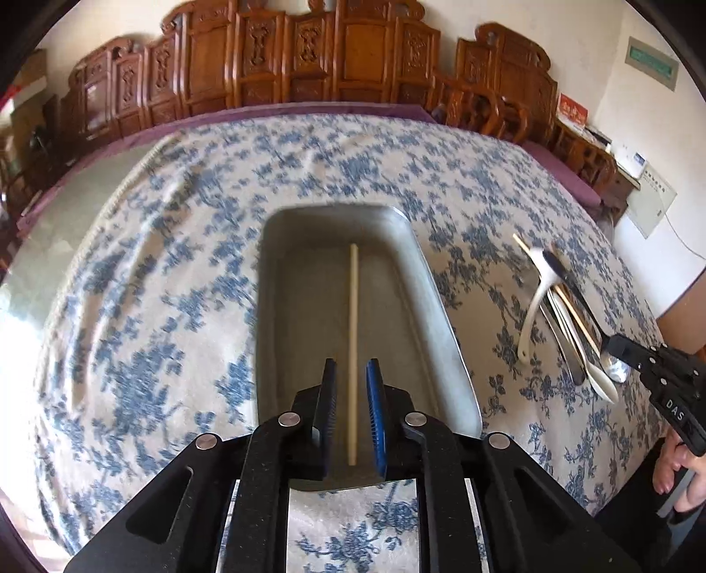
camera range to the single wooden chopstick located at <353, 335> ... 8.4 in
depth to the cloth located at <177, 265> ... 9.5 in
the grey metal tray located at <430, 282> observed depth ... 7.4 in
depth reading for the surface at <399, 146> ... 17.5 in
